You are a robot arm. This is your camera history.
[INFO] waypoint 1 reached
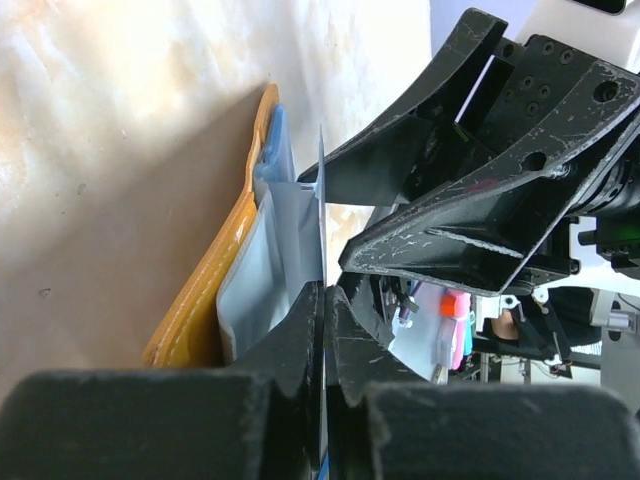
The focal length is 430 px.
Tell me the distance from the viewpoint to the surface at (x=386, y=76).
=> 38.2 cm.
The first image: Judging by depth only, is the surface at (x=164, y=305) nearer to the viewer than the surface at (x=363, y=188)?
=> Yes.
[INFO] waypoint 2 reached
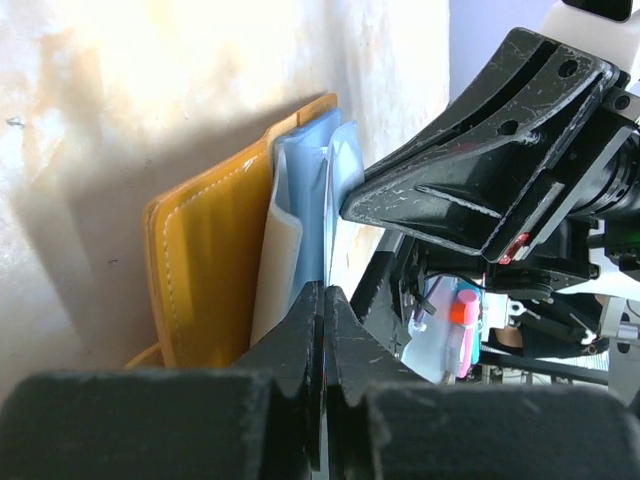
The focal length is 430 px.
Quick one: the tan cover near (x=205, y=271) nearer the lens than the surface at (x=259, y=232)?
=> Yes.
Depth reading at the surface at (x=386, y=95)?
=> 32.3 cm.
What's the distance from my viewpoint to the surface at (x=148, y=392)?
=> 3.3 cm.
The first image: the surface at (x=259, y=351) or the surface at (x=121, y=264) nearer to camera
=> The surface at (x=259, y=351).
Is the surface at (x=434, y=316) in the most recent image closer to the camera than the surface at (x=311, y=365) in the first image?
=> No.
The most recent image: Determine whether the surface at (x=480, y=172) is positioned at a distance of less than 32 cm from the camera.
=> Yes.
